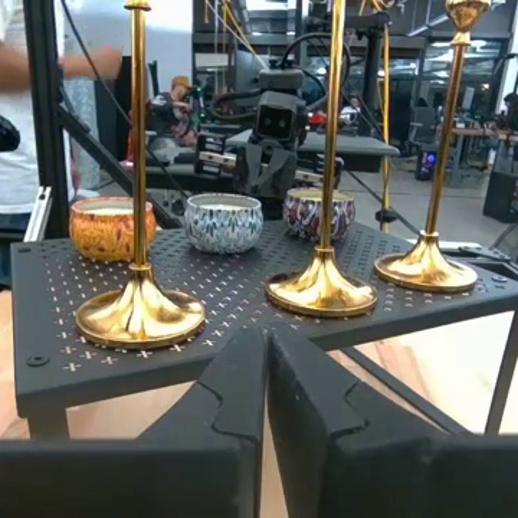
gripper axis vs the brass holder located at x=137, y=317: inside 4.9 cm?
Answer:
no
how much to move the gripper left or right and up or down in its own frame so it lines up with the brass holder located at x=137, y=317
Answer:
5.2 cm to the left, then 4.8 cm down
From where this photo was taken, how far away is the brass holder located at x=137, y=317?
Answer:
22.6 cm
